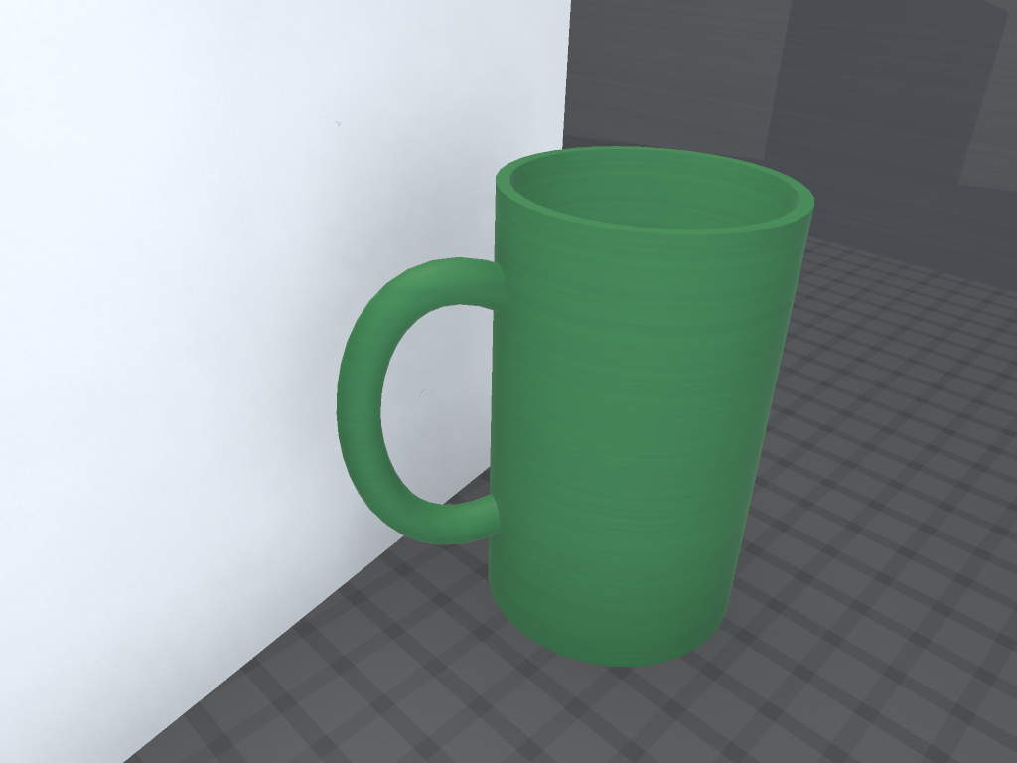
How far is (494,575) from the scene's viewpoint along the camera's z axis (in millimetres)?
214

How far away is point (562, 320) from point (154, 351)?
0.251ft

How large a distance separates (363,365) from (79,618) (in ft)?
0.23

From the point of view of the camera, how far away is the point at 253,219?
158 millimetres

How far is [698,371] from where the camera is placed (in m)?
0.16

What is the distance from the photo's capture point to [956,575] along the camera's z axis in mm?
230

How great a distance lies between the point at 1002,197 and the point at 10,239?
490mm

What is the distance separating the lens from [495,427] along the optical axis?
19.3 cm

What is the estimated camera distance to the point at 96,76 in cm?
12.5

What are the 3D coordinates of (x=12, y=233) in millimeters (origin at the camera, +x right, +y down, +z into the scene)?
(-74, -22, 122)

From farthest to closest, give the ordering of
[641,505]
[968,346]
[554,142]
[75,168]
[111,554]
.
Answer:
[968,346]
[554,142]
[641,505]
[111,554]
[75,168]

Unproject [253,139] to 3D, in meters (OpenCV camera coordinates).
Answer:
(-0.048, -0.046, 0.153)

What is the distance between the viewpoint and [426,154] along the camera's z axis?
196 mm

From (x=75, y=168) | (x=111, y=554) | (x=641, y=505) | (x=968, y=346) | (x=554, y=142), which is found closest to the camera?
(x=75, y=168)

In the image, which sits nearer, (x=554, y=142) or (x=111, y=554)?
(x=111, y=554)

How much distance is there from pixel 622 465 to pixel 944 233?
0.41 meters

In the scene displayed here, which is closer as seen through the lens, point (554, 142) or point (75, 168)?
point (75, 168)

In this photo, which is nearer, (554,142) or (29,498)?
(29,498)

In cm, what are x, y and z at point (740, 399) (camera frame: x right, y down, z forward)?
(4.8, 0.4, 16.8)

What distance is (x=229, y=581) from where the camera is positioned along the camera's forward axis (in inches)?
7.20

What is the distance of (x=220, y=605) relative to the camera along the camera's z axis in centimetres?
18.3

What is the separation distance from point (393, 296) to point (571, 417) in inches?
1.74

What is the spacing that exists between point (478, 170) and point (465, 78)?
24 mm
